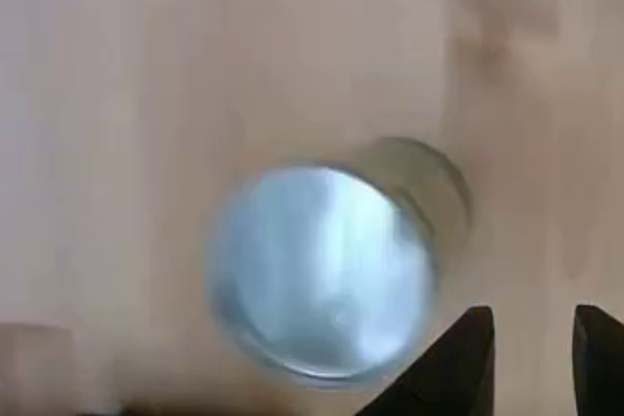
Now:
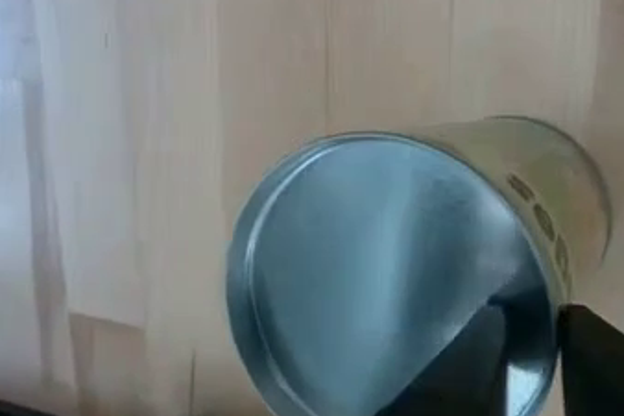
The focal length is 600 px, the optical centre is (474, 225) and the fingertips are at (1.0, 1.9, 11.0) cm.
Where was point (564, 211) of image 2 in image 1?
[436, 209]
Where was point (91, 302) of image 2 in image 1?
[12, 310]
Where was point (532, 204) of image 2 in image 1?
[416, 208]
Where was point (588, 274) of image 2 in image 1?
[457, 256]
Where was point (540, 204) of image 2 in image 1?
[419, 206]
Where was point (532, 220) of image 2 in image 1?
[421, 224]
